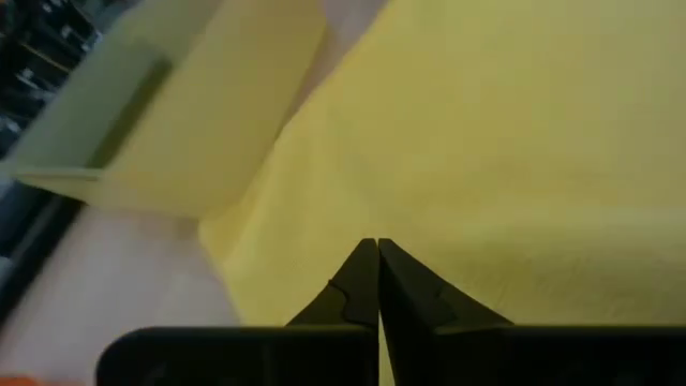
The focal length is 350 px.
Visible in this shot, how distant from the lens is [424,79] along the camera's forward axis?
0.572ft

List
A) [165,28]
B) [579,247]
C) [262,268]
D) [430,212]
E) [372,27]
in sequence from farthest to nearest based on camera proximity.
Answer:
[165,28] > [372,27] > [262,268] > [430,212] > [579,247]

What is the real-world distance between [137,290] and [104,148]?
0.685 ft

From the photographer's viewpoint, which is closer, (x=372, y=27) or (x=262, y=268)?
(x=262, y=268)

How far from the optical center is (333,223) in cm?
16.0

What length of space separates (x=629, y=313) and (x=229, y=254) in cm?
17.0

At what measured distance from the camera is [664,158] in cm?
10.4

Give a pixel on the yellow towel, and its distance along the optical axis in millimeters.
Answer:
(504, 139), 135 millimeters

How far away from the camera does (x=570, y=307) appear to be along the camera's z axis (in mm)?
99

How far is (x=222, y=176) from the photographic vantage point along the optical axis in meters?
0.200

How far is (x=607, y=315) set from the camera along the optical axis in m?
0.094

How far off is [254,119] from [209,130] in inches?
1.20

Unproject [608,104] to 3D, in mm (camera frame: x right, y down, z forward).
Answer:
(92, -32, 120)

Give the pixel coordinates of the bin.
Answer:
(161, 118)

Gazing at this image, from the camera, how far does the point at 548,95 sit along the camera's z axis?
0.134m

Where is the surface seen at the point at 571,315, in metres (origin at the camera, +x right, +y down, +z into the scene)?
(0.064, 0.034, 0.098)

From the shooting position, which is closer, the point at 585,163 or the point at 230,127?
the point at 585,163

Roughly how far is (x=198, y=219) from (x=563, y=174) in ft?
0.654

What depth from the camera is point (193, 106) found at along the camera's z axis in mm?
180
